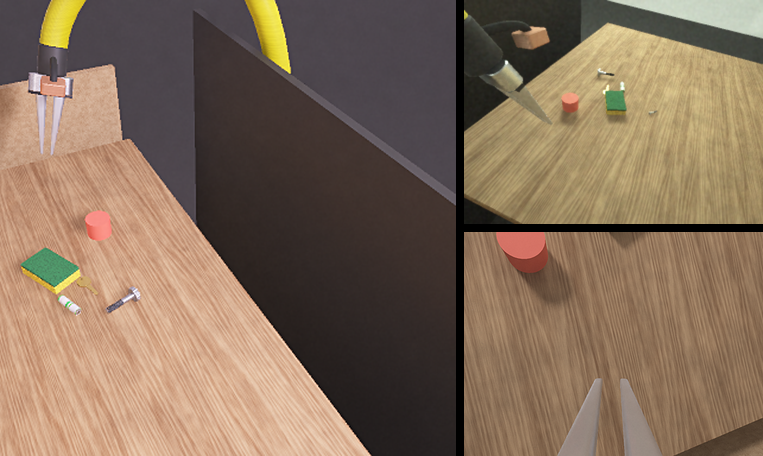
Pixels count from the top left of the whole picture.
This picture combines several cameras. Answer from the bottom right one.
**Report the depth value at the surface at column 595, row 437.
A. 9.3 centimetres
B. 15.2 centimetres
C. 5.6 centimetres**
A

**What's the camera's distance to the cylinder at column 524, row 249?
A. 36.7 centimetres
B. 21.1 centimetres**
B

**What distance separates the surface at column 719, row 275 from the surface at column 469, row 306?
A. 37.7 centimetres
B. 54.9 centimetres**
A

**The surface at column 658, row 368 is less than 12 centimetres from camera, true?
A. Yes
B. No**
B

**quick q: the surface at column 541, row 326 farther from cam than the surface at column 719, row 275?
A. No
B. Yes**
A

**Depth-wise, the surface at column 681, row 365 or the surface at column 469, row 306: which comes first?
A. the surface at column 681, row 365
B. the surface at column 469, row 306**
B

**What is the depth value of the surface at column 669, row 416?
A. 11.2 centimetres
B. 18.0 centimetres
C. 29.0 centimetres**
C

